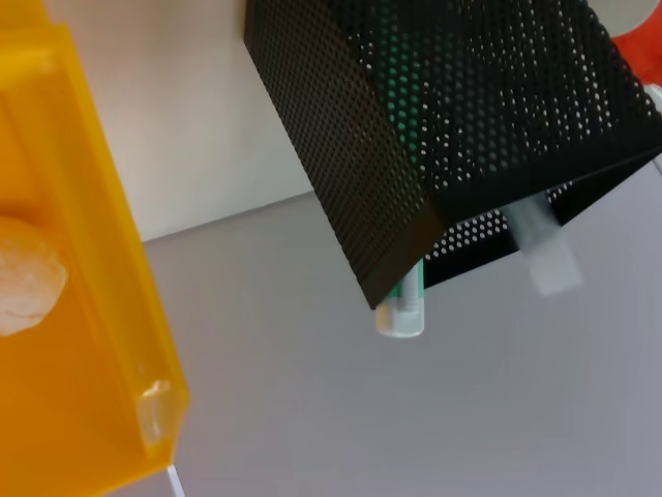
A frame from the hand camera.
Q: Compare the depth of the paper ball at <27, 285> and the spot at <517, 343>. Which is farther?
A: The spot at <517, 343>, I'd say.
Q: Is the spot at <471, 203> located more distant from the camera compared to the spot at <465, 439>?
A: no
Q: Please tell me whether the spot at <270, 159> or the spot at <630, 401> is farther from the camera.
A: That would be the spot at <630, 401>.
